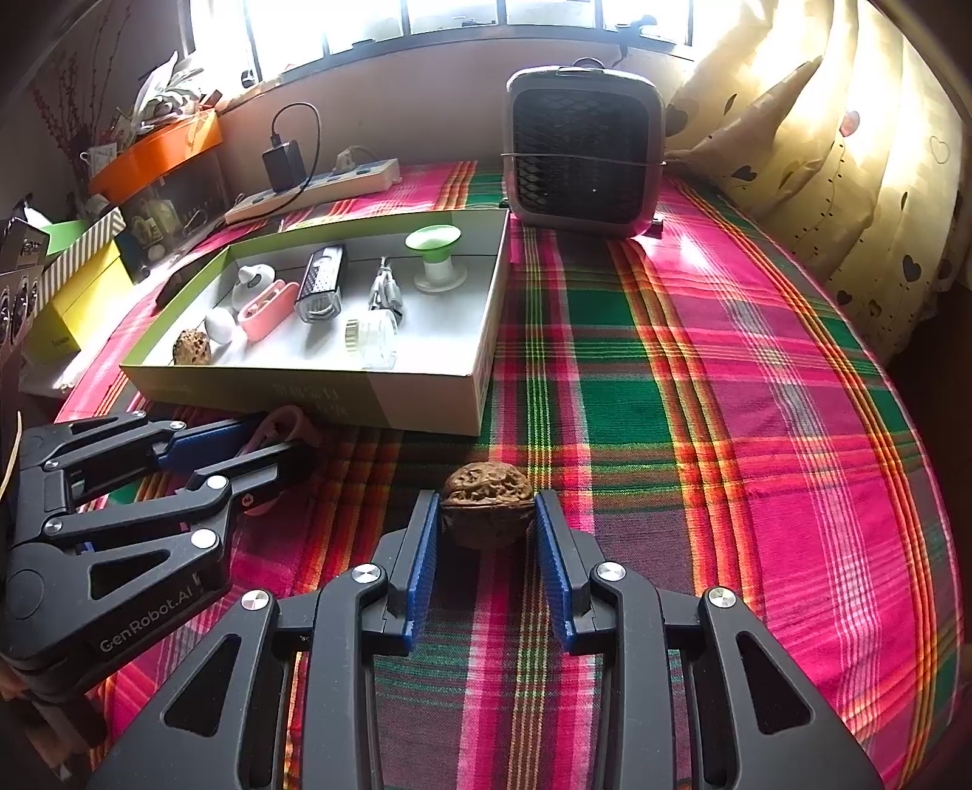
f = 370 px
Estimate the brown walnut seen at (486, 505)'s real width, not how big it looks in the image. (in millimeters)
28 millimeters
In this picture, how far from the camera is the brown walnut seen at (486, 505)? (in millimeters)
105 millimeters
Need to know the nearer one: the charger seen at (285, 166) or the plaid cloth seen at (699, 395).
The plaid cloth
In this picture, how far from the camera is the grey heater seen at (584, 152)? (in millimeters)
200 millimeters
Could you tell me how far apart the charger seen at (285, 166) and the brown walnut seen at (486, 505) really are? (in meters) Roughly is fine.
0.50 meters
